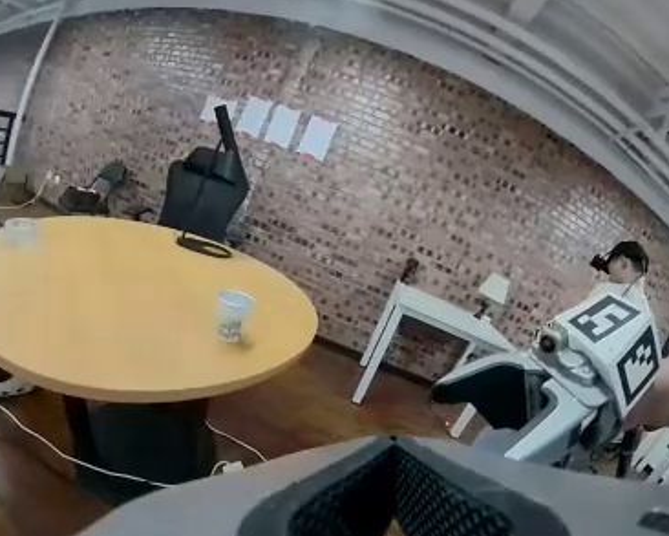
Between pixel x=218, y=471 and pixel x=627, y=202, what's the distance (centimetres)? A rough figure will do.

331

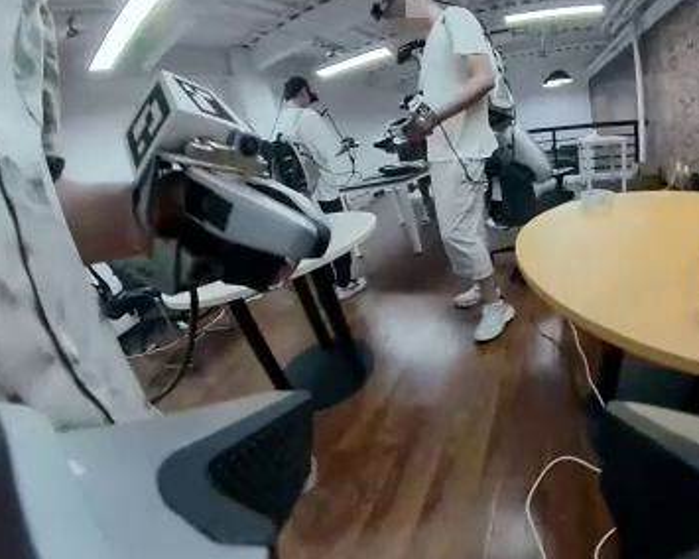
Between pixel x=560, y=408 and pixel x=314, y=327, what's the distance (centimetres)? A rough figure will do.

133

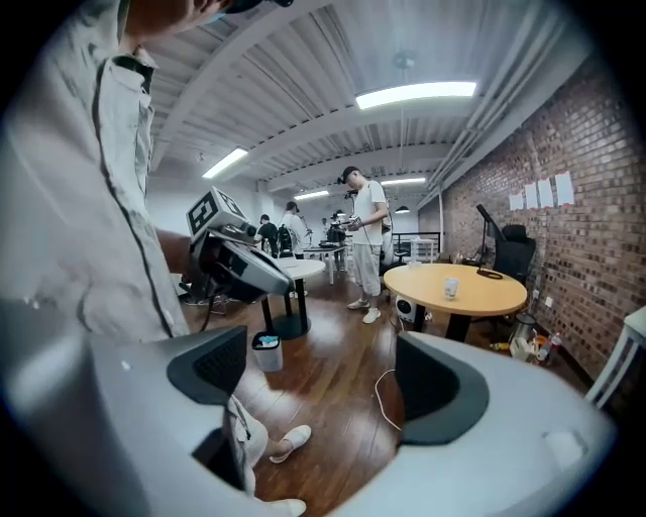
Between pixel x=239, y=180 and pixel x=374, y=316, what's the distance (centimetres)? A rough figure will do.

459

